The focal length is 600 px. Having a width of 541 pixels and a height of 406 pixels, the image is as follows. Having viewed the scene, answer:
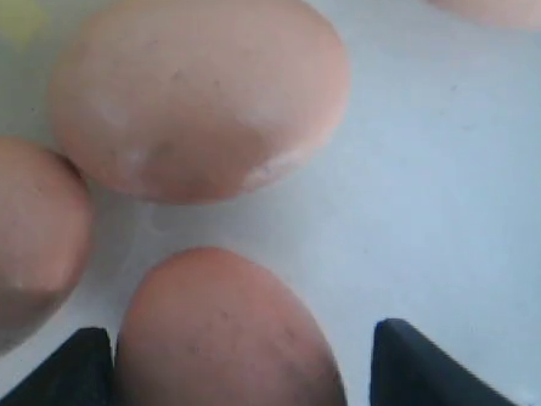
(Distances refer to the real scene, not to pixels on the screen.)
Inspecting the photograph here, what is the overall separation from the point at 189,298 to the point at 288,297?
19mm

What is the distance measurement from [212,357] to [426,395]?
1.33 inches

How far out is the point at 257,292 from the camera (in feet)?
0.356

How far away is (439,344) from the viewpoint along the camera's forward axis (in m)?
0.152

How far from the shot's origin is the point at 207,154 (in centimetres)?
10.9

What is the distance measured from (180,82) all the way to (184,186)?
1.9 centimetres

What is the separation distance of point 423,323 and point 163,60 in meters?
0.091

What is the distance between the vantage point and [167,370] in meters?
0.101

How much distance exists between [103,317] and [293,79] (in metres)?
0.078

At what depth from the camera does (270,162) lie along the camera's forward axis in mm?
111

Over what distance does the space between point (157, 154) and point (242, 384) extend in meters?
0.043

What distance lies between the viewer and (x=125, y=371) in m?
0.106

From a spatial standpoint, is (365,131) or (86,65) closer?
(86,65)

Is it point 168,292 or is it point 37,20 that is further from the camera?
point 37,20

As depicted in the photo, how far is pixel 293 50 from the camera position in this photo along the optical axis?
110 mm

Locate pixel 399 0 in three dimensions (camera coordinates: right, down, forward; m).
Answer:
(0.031, -0.049, 0.147)

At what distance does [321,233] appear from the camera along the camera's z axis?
0.150 metres

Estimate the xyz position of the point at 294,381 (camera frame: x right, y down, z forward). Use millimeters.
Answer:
(4, 30, 100)

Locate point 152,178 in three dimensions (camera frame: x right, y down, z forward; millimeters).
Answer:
(-22, -5, 111)

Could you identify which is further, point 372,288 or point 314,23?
point 372,288

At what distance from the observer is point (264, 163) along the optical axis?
11.1cm
